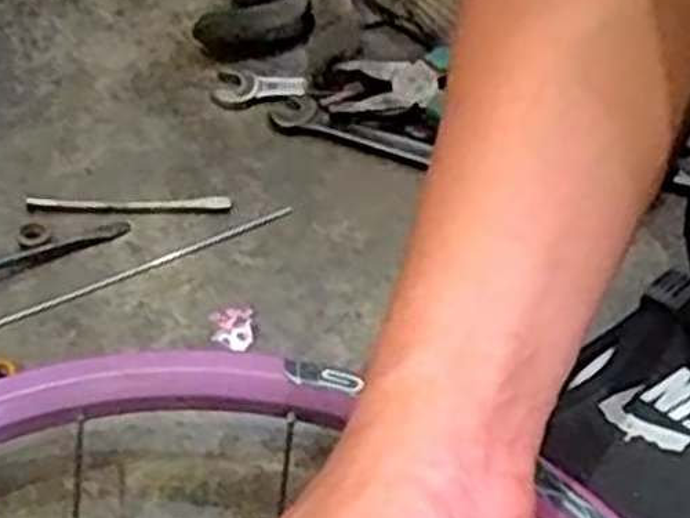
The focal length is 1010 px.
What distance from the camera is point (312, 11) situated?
0.622 m

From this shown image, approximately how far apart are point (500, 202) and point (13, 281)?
281mm

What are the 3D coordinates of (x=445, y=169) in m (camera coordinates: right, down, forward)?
(0.029, -0.026, 0.308)

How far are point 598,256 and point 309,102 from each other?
0.312 m

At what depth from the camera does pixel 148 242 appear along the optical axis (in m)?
0.514

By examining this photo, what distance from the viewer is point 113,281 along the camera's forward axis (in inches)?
19.55

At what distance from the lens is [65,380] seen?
15.43 inches

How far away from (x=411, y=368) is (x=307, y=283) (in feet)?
0.739

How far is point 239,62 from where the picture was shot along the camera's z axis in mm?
611

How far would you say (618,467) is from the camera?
0.388m

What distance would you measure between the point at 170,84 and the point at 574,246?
1.177 ft

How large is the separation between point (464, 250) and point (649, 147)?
6.4 centimetres

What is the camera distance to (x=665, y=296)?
0.422 meters

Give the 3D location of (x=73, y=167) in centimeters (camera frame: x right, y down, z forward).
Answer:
(-14.7, -4.9, 54.4)

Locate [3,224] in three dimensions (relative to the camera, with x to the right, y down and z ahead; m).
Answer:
(-0.178, -0.018, 0.518)

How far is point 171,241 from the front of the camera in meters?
0.517

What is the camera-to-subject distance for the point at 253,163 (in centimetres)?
56.0
